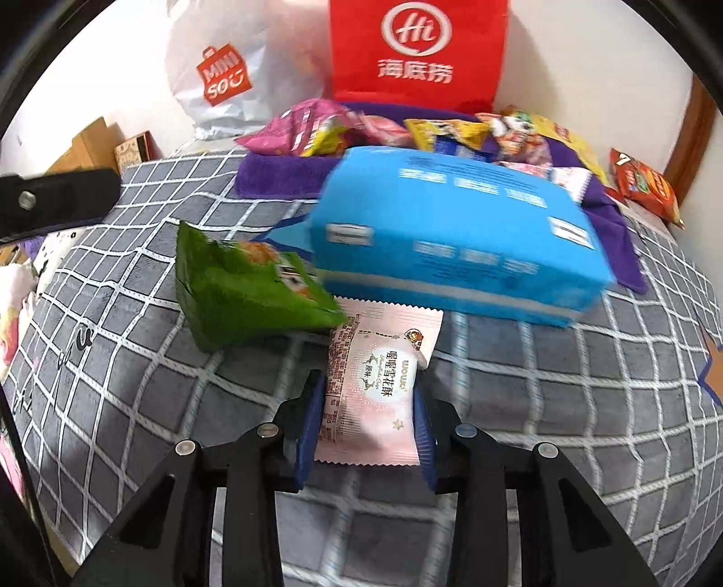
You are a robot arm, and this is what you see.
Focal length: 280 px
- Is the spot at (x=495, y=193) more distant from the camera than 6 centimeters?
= Yes.
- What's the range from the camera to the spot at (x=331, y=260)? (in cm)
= 13.1
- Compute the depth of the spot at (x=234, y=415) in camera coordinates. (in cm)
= 11.5
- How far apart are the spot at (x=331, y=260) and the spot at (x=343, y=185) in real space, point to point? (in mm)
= 38
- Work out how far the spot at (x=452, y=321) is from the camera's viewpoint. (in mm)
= 147
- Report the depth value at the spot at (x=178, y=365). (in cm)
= 12.8
